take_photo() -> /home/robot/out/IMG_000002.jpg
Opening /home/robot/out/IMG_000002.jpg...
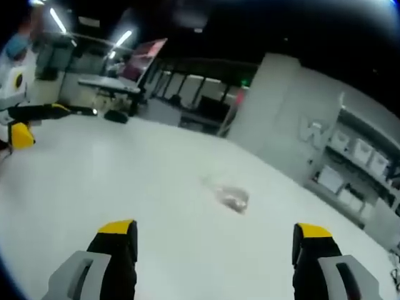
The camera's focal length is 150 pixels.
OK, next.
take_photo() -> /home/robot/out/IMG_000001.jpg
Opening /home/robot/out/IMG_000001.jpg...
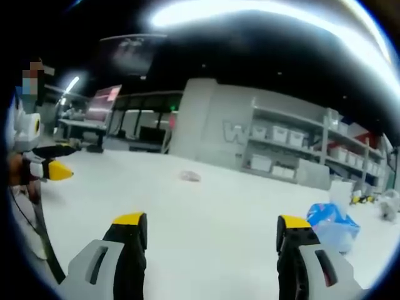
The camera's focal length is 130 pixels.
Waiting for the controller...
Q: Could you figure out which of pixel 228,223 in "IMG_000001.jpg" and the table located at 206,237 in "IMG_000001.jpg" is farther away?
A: pixel 228,223 in "IMG_000001.jpg"
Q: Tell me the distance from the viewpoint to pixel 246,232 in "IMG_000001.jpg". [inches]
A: 7.7 inches
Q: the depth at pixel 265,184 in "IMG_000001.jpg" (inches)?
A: 30.7 inches
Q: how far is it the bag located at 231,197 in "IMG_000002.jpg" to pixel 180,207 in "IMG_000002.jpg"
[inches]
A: 4.9 inches
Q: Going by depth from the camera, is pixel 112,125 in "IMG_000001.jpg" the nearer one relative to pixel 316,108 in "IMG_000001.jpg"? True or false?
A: false
